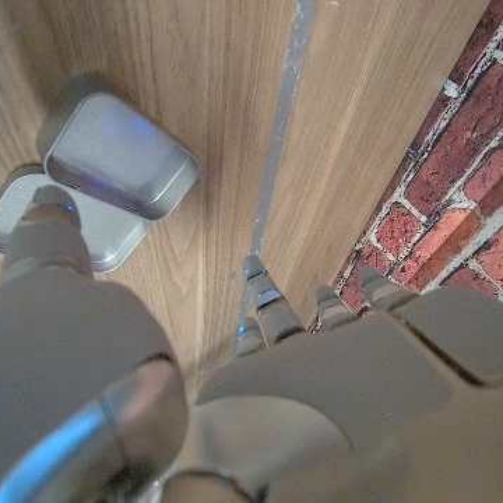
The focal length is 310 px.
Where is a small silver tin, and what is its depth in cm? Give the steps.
Location: (111, 155)
Opposite edges: (50, 112), (177, 204)
Apparent size = sqrt((177 - 50)^2 + (204 - 112)^2) = 157 px
Real size: about 9.8 cm
Distance = focal length * real size / apparent size = 310 * 9.8 / 157 = 19.4 cm
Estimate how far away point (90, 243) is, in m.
0.243
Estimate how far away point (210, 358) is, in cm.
56.2
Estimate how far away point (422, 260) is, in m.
0.499
